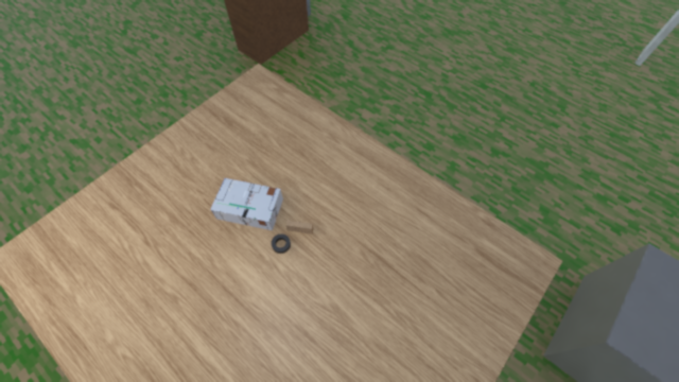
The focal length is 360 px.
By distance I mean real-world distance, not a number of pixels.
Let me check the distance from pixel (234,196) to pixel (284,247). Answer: Around 221 mm
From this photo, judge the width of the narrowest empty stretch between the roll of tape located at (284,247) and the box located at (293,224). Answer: Around 21 mm
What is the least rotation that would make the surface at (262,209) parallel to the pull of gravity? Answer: Around 90°
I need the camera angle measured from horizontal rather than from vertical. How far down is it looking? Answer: Around 60°
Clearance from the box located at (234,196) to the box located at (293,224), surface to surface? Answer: Around 44 mm
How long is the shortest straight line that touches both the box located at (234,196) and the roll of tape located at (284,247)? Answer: Around 28 mm
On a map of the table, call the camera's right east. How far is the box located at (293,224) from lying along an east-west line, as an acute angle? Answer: Around 9°
